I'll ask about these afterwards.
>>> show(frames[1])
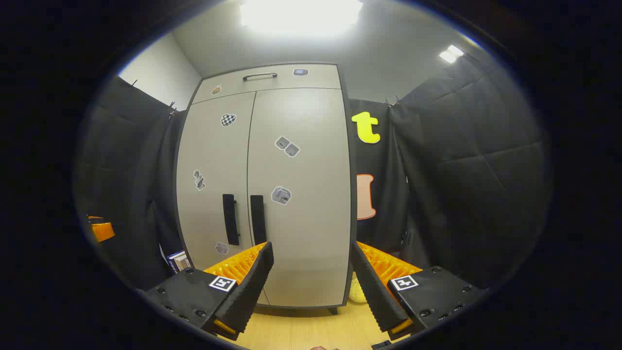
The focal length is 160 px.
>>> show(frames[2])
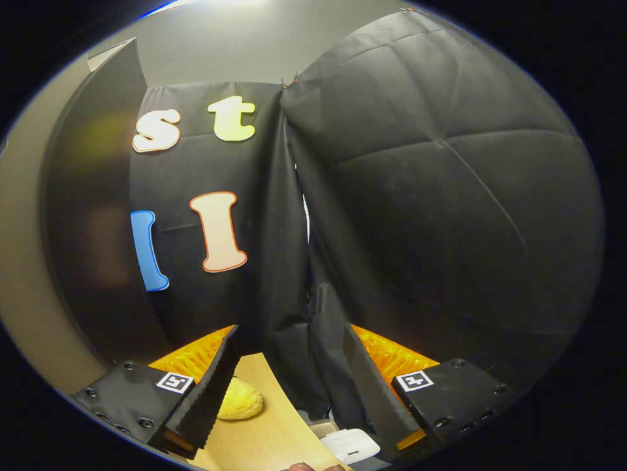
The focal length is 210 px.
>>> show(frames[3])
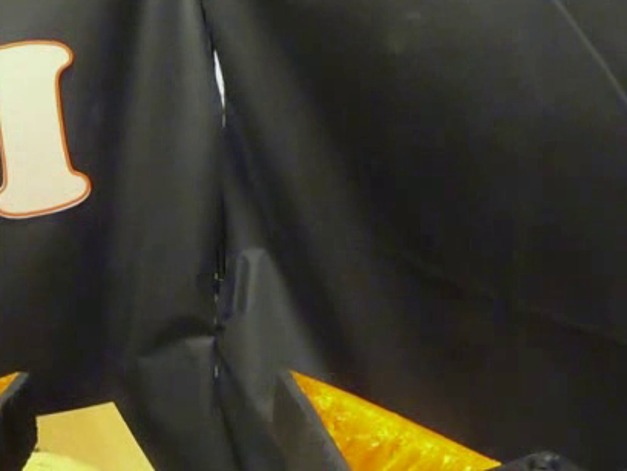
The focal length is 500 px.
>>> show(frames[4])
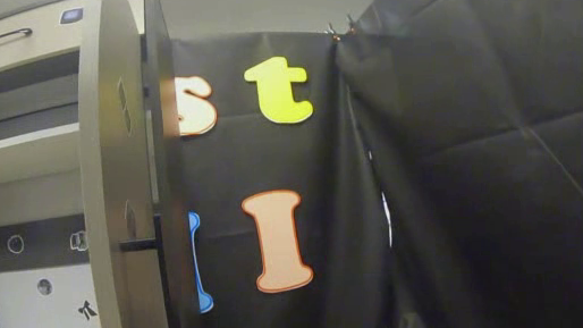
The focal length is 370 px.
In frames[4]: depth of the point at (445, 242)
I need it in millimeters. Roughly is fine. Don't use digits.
seven hundred seventy-one millimetres
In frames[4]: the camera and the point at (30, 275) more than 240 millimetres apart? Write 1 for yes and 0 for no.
1
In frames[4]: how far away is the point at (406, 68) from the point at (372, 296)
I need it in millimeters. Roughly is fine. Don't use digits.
six hundred eighty-one millimetres
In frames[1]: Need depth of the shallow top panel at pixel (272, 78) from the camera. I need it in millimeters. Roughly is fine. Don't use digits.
three hundred eighty-seven millimetres
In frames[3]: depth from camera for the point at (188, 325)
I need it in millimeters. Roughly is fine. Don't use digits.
eight hundred fifty-two millimetres
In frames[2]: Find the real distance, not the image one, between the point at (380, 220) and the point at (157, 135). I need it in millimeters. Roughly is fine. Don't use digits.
seven hundred sixty-six millimetres
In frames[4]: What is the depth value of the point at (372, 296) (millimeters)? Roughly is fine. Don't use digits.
nine hundred thirty-one millimetres
